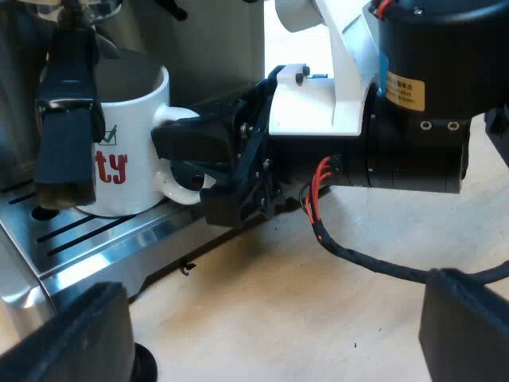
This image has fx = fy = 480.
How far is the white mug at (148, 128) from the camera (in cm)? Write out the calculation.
Real size ~ 10.6 cm
Endpoints: (138, 212), (156, 63)
Size in the image = sqrt((156 - 138)**2 + (212 - 63)**2) = 150 px
Distance from the camera = focal length * real size / size in the image = 480 * 10.6 / 150 = 33.9 cm
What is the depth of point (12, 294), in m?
0.301
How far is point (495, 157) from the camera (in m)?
0.561
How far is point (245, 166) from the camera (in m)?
0.243
